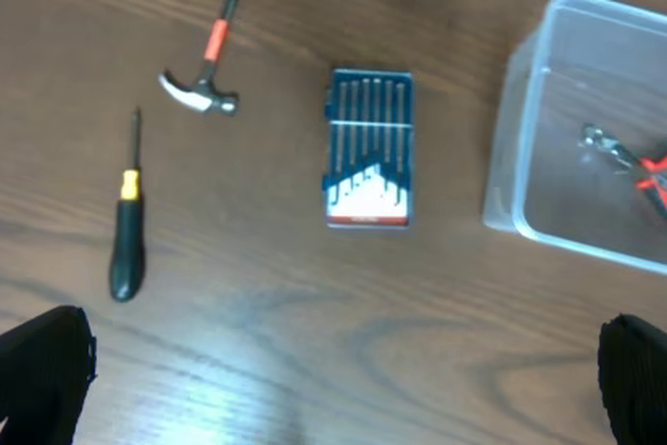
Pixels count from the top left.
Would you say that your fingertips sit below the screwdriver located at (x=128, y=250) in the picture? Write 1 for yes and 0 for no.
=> 1
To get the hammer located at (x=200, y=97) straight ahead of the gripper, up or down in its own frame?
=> down
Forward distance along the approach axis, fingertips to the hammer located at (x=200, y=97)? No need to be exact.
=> roughly 33 centimetres
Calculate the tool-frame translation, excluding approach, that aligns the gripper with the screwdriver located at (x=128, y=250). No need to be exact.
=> 17 centimetres to the left, 17 centimetres down
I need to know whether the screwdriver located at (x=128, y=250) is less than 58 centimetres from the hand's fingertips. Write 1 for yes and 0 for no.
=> 1
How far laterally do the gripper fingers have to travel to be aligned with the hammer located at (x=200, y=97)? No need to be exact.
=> 12 centimetres to the left
